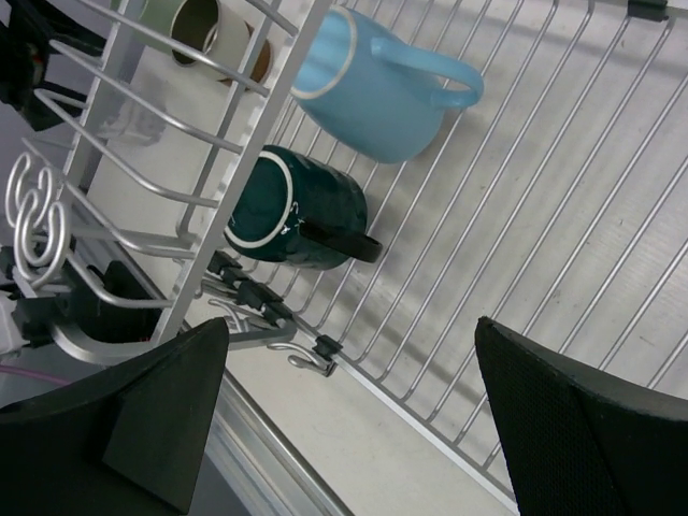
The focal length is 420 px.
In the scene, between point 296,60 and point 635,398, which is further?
point 296,60

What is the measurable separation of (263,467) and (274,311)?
0.206 metres

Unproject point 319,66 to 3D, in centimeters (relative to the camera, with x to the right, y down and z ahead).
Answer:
(-2.0, -11.9, 25.2)

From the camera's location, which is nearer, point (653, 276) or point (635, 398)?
point (635, 398)

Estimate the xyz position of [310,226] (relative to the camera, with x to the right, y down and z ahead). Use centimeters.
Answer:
(-2.8, -2.5, 28.2)

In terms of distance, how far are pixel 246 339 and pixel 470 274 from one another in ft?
0.604

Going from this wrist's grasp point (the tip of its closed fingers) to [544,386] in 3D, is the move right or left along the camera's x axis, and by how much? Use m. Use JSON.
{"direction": "right", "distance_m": 0.044}

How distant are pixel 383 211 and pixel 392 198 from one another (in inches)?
0.58

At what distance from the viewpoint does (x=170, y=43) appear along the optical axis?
18.3 cm

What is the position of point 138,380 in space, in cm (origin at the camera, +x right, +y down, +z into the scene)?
(-4.4, 2.4, 8.7)

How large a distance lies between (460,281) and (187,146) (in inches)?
15.66

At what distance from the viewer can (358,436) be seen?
0.393m

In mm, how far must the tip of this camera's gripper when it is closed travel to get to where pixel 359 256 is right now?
147

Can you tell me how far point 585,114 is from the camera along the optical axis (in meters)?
0.309

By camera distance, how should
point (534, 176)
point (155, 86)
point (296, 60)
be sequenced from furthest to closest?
point (155, 86)
point (534, 176)
point (296, 60)

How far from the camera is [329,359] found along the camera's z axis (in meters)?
0.336

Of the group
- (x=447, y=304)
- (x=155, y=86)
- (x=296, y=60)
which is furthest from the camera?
(x=155, y=86)

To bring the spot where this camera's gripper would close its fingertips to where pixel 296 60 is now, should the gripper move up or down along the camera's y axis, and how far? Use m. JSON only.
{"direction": "up", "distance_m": 0.110}

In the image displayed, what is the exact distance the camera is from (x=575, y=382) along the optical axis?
0.083 m

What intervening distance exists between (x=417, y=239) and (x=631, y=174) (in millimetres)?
165

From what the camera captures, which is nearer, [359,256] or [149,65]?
[359,256]

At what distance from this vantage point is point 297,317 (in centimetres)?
35.5

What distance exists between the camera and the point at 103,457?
7.5 cm

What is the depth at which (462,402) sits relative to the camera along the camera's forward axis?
1.129 ft

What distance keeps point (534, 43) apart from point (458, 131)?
86 millimetres

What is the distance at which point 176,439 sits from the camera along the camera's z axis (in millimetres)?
104

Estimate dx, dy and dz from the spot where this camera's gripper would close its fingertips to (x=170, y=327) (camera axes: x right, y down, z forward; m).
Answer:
(-0.095, 0.015, 0.073)
